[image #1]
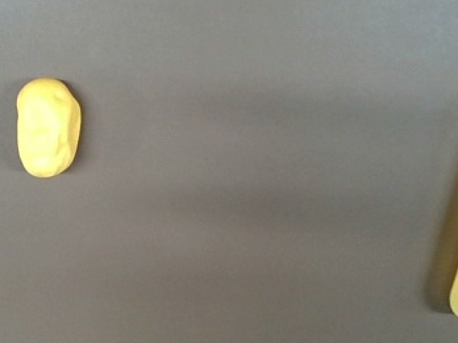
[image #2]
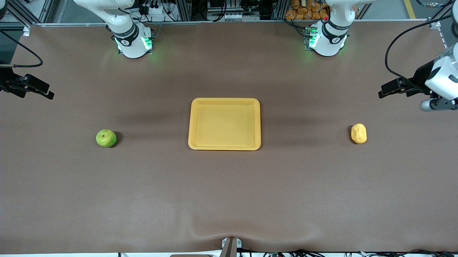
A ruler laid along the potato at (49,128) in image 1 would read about 9 cm.
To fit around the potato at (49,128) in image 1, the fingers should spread 6 cm.
